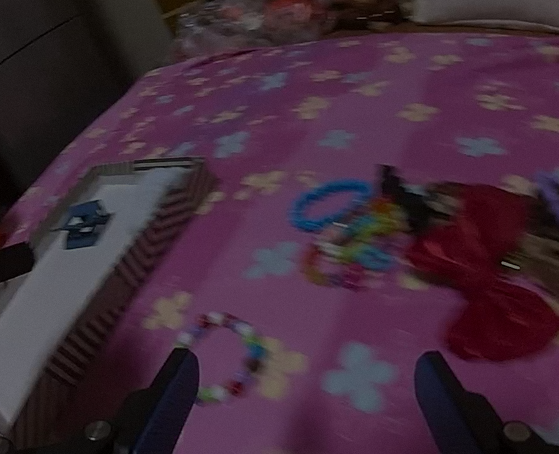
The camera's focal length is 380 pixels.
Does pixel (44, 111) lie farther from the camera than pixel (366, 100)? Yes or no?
Yes.
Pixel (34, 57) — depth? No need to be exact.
104 cm.
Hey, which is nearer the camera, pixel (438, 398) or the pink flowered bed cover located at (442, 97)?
Pixel (438, 398).
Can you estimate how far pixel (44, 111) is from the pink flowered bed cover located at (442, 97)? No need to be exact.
133 cm.
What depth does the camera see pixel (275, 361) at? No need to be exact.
22 cm.
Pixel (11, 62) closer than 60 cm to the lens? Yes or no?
No.
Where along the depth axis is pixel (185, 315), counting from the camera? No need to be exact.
27 cm.
